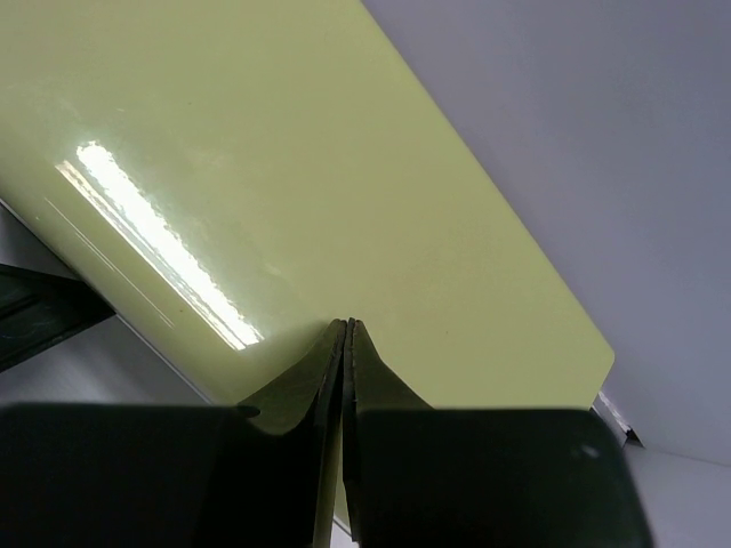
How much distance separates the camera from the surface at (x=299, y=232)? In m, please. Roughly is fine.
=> approximately 0.15 m
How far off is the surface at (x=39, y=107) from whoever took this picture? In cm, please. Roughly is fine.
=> approximately 12 cm
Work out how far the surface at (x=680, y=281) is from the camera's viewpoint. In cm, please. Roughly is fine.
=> approximately 38 cm
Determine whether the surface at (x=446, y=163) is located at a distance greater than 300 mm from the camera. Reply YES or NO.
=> NO
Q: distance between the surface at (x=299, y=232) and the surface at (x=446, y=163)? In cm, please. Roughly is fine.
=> approximately 7 cm
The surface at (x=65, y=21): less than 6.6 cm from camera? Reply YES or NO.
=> NO
